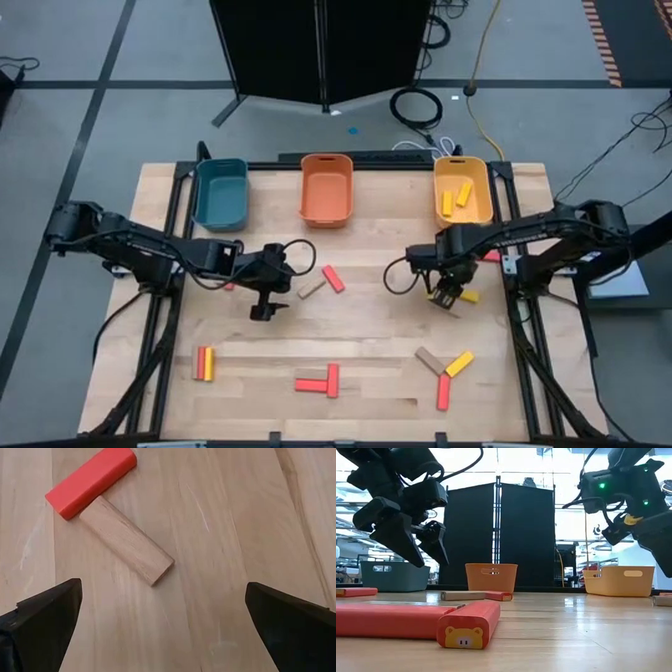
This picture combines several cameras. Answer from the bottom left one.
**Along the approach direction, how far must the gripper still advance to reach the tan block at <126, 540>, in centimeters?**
6.8 cm

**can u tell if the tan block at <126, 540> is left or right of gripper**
left

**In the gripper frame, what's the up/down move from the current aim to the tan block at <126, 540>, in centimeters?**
0.5 cm up

